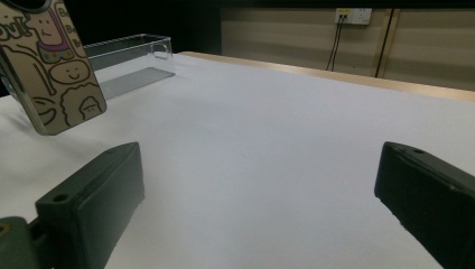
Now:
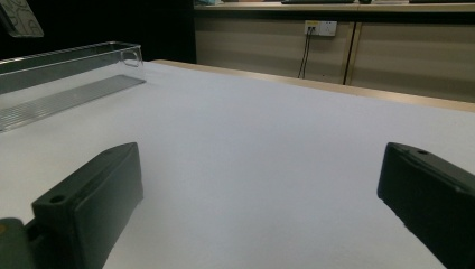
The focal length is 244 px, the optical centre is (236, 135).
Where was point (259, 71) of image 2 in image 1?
[285, 62]
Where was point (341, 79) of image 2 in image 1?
[373, 70]
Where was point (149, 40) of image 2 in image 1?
[178, 32]
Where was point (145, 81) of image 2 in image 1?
[174, 74]
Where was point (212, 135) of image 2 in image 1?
[242, 130]
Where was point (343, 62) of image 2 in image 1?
[376, 52]
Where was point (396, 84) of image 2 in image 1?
[436, 76]
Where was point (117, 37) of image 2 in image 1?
[147, 29]
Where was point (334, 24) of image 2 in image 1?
[368, 11]
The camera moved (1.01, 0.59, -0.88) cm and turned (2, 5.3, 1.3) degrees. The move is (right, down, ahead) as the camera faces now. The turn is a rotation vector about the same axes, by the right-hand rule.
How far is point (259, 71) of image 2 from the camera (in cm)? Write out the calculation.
Same point in image 1: (285, 62)
Lens distortion: small
Without the rotation = (285, 62) rotated by (-2, -5.3, -1.3) degrees = (260, 71)
Shift in x = 260 - 259 = 1 px, too small to triangulate
Estimated depth ≈ 166.9 cm
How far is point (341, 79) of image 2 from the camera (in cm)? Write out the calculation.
Same point in image 1: (373, 70)
Lens distortion: small
Without the rotation = (373, 70) rotated by (-2, -5.3, -1.3) degrees = (342, 79)
Shift in x = 342 - 341 = 1 px, too small to triangulate
Estimated depth ≈ 144.4 cm
